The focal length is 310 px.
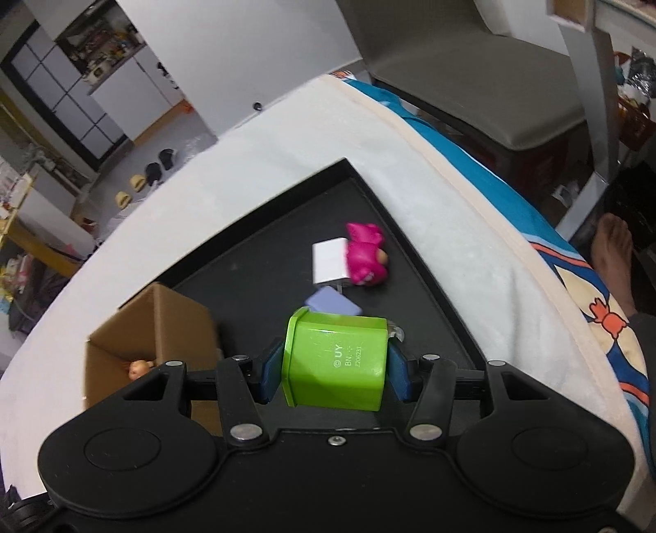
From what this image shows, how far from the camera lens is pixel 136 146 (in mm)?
2087

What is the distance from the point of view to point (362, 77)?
4.516ft

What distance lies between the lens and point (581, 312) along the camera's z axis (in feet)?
0.661

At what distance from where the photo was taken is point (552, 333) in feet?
0.678

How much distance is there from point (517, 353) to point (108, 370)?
441 mm

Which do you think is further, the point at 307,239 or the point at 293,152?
the point at 293,152

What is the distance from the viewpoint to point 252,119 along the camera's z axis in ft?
1.793

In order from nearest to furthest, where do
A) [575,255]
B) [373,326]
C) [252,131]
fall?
[373,326] → [575,255] → [252,131]

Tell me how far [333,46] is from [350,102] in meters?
1.180

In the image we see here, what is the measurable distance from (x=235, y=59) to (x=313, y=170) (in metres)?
1.198

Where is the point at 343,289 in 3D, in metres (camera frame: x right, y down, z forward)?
(0.006, 0.015, 0.303)

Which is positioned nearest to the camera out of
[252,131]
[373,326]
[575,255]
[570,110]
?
[373,326]

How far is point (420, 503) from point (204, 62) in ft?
5.113

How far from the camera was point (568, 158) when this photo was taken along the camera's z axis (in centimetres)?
53.1

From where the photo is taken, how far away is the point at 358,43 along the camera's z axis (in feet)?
1.726

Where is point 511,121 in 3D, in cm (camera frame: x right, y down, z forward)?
(25.5, -22.5, 35.4)

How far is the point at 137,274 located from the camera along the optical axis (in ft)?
1.485

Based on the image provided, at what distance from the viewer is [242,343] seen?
314 mm

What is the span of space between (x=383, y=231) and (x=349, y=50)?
1496mm

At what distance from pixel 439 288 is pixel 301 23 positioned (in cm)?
149.3

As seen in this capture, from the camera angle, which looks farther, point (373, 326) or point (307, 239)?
point (307, 239)

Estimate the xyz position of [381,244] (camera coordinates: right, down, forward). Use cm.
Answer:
(4.2, -2.9, 29.1)

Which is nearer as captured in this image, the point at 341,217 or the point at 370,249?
the point at 370,249
